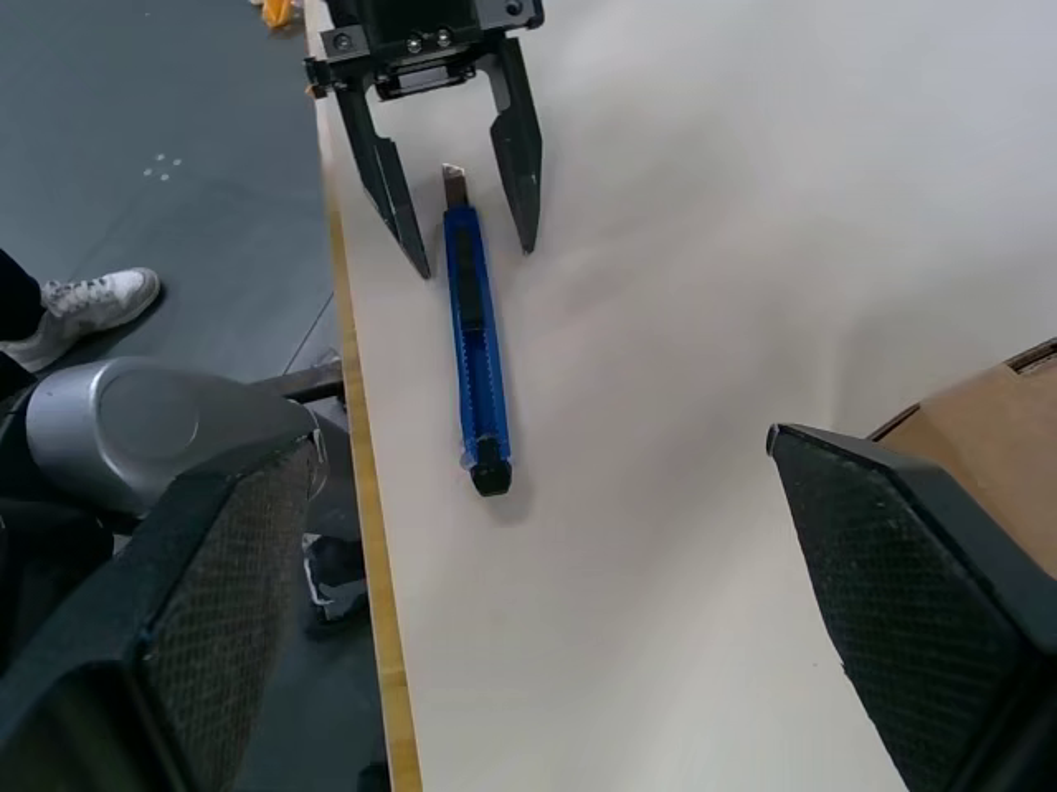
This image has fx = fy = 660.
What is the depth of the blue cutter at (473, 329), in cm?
22.5
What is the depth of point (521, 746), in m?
0.180
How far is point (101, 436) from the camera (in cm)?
33.7
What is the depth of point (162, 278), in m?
1.128
